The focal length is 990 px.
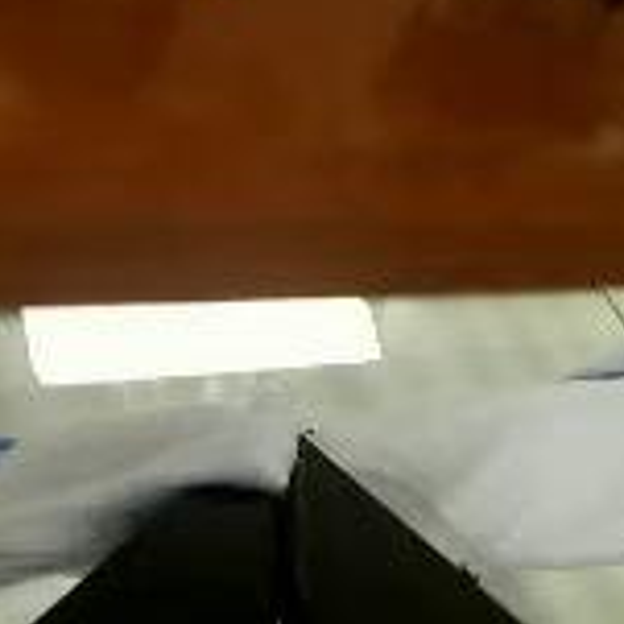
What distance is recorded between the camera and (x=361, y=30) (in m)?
1.26

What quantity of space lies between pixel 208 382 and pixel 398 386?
0.17m

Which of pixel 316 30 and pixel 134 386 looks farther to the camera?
pixel 316 30

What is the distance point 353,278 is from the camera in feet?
3.08

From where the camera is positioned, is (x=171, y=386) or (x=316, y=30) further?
(x=316, y=30)

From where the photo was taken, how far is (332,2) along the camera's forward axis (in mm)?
1280

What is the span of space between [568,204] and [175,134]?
49.3 centimetres

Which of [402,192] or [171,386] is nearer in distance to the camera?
[171,386]

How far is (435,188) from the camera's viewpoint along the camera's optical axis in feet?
3.59

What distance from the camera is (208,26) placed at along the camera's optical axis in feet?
3.68

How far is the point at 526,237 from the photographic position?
1.11m

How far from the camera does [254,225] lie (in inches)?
36.58

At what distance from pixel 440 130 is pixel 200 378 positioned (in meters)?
0.54

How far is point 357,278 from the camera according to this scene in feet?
3.08

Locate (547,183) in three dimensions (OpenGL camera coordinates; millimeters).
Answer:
(283, 154, -1203)

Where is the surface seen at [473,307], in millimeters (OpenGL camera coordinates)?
(156, 4, -968)

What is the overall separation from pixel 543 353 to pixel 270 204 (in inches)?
11.89

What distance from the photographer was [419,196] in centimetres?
107.2

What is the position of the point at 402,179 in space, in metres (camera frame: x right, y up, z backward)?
(0.098, 0.143, -1.079)

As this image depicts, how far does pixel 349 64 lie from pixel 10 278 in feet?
1.90

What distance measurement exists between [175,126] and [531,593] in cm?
54.5
